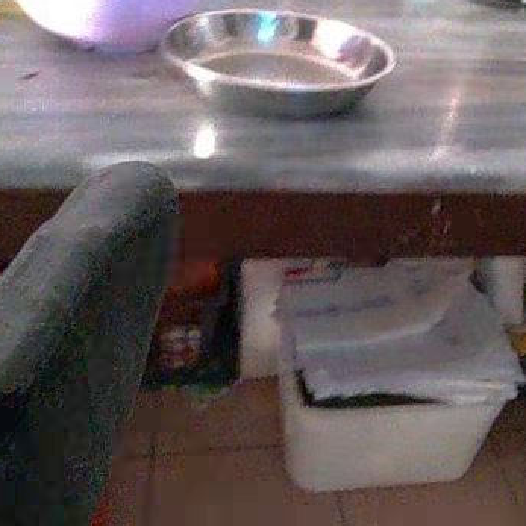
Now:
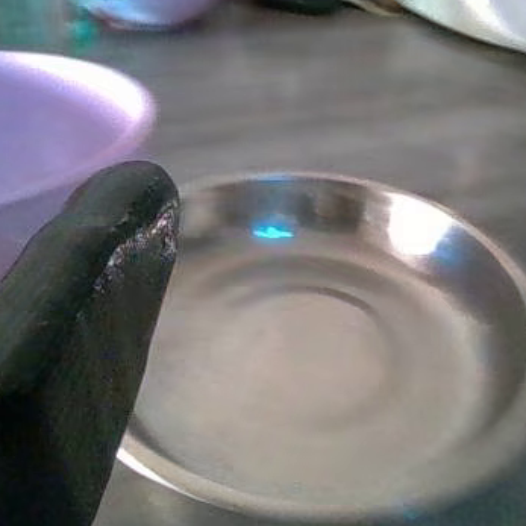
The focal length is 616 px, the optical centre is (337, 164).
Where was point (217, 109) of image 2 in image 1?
[256, 2]
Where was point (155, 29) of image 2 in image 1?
out of view
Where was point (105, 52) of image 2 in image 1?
out of view
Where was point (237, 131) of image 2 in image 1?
hidden
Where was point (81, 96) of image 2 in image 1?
out of view
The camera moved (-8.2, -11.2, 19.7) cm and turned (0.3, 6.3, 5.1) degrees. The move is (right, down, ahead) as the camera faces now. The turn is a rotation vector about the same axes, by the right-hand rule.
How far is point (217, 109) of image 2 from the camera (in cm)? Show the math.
Match in image 1: (256, 2)
Lens distortion: small
Without the rotation = (256, 2) rotated by (-0.3, -6.3, -5.1) degrees = (172, 13)
Shift in y = 13 − 109 = -96 px
Pixels from centre = 13 − 164 = -151 px
Depth = (focal length × move down − pixels from centre × move ahead) ÷ shift = (616 × (-11.2) − (-151) × 19.7) ÷ (-96) = (-6899.2 − (-2974.7)) ÷ (-96) = -3924.5 ÷ (-96) = 40.9 cm
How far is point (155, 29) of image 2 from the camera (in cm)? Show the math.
Match in image 1: out of view, so can't triangulate
Depth by eye ≈ 52.4 cm
